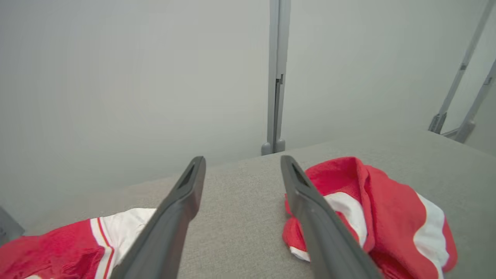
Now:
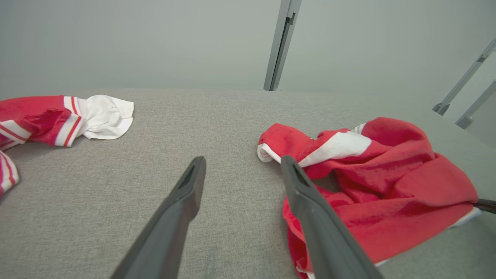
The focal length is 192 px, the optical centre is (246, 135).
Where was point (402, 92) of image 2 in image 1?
[398, 114]
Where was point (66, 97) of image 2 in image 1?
[92, 221]
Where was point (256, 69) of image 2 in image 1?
[258, 128]
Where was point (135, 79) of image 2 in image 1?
[145, 163]
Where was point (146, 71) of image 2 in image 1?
[155, 154]
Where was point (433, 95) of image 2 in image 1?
[428, 109]
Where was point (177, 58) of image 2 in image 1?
[183, 136]
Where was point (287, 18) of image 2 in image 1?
[277, 79]
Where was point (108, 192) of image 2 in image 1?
out of view
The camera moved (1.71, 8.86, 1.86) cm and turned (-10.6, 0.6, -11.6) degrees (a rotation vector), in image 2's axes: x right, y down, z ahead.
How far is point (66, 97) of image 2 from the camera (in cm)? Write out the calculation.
Same point in image 1: (92, 221)
Lens distortion: too large to triangulate
Estimated depth ≈ 28.2 cm
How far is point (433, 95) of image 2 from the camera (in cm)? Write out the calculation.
Same point in image 1: (428, 109)
Lens distortion: too large to triangulate
Estimated depth ≈ 99.1 cm
